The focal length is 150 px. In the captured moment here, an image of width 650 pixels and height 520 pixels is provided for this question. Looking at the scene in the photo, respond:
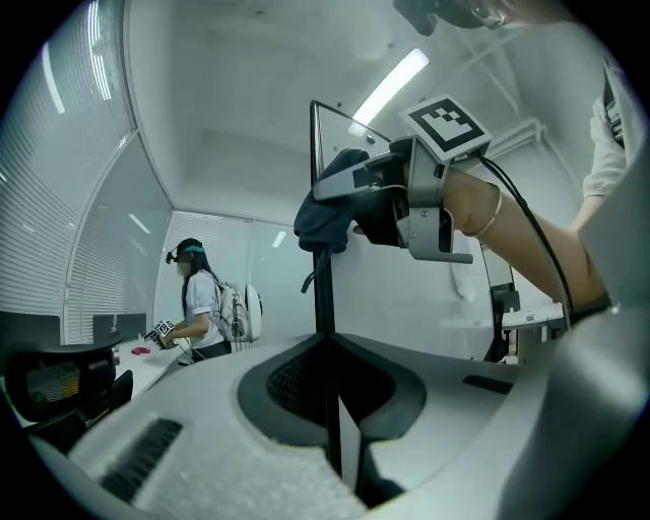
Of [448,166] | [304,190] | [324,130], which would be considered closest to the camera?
[448,166]

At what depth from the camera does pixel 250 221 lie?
2.099 metres

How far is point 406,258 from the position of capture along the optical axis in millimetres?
283

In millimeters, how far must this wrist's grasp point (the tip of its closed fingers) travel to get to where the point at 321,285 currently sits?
80

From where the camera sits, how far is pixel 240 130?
1870 millimetres

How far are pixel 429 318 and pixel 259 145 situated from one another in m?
3.160

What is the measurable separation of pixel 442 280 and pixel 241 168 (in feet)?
9.221

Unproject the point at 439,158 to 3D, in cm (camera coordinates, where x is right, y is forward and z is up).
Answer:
(9.6, 9.7, 8.5)

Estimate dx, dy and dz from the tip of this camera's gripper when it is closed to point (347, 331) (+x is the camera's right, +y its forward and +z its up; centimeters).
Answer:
(2.1, 7.4, -3.8)

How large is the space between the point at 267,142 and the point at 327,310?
3149 mm

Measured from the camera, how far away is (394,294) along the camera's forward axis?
241 mm

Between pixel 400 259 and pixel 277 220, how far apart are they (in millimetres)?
2270

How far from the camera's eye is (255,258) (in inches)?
78.33

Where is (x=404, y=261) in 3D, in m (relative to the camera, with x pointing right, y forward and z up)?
(0.155, 0.277, -0.003)

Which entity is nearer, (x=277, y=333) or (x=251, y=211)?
(x=277, y=333)

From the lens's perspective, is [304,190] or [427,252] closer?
[427,252]

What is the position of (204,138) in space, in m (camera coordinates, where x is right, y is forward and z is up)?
(-1.971, 1.722, 1.999)

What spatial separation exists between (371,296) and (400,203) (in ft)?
0.438

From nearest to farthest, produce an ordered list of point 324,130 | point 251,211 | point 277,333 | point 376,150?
point 324,130 < point 376,150 < point 277,333 < point 251,211

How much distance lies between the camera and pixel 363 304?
0.206 meters

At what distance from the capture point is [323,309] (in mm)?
179

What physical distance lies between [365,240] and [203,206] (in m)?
2.456

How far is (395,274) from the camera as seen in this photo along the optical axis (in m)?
0.253

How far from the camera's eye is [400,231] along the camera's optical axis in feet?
0.484

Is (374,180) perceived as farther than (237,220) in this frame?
No

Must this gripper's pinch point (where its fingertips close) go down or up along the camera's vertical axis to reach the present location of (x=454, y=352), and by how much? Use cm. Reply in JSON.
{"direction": "down", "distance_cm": 19.9}

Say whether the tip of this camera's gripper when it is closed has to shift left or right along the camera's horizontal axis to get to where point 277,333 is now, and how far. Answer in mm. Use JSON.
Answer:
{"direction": "left", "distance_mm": 611}
